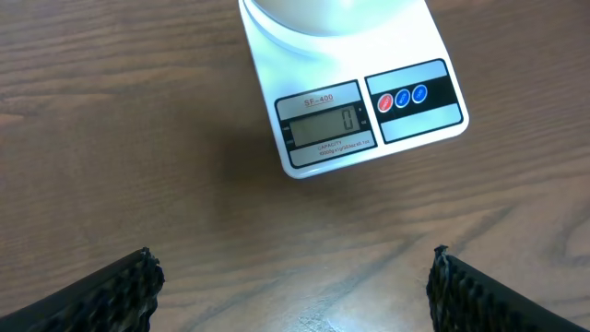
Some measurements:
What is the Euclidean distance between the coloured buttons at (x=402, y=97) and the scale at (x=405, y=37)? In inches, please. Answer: Approx. 2.0 in
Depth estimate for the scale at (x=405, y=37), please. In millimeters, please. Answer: Approx. 239 mm
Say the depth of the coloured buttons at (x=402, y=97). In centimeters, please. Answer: Approx. 23.2 cm
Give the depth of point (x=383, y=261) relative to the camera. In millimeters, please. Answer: Approx. 222 mm
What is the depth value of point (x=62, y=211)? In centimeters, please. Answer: Approx. 22.7 cm
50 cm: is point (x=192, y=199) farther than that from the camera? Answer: No
